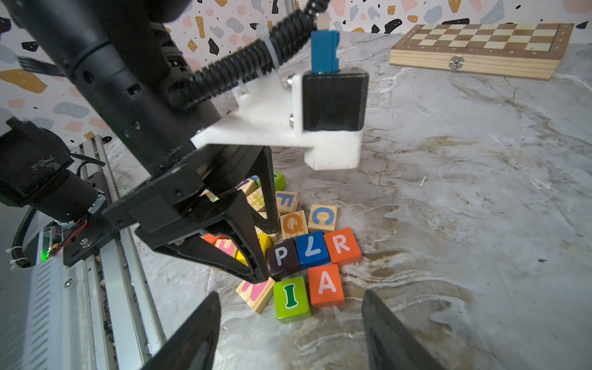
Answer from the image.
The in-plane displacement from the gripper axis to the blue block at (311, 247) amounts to 1.9 cm right and 6.1 cm down.
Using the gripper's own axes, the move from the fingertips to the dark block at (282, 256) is 1.1 cm left, 7.0 cm down and 9.7 cm forward.
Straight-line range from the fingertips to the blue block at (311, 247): 11.9 cm.
